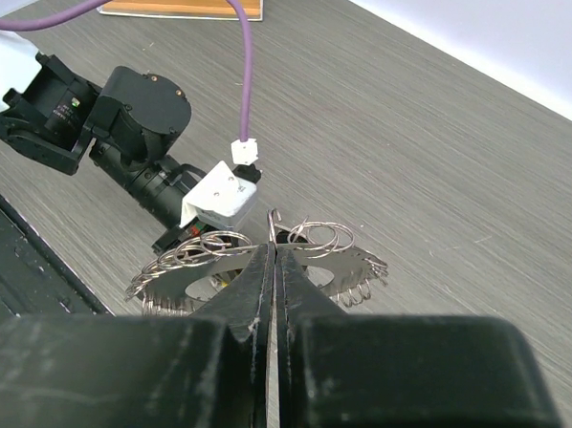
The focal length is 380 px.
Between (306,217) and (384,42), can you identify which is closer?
(306,217)

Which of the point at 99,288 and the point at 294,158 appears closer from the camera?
the point at 99,288

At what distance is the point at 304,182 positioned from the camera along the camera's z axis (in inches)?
20.80

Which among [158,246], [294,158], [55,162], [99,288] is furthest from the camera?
[294,158]

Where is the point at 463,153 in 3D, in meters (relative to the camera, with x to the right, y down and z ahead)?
(0.276, -0.094, 0.581)

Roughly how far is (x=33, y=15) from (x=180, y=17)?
261 millimetres

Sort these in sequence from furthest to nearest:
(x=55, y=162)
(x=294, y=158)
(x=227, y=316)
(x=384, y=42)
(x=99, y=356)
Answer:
(x=384, y=42) → (x=294, y=158) → (x=55, y=162) → (x=227, y=316) → (x=99, y=356)

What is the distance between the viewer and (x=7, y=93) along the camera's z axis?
274 mm

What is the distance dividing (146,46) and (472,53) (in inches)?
23.17

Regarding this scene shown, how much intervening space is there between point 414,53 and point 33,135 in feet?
2.075

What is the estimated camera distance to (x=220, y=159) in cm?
53.6

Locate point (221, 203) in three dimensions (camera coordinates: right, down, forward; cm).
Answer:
(-5.2, -0.8, 30.1)

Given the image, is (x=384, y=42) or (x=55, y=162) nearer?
(x=55, y=162)

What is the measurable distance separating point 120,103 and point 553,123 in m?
0.677

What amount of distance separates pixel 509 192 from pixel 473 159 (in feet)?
0.236

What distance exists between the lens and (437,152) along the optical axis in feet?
1.895

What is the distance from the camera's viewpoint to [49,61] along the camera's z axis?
0.985 ft

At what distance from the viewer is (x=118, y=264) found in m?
0.450

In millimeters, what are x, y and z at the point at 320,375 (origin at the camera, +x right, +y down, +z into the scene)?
(3, 14, 33)

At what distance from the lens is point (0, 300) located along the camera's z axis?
0.418 meters

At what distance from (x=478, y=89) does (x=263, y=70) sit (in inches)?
14.93

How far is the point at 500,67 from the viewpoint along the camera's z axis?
67.2 centimetres

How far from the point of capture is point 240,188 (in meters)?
0.309
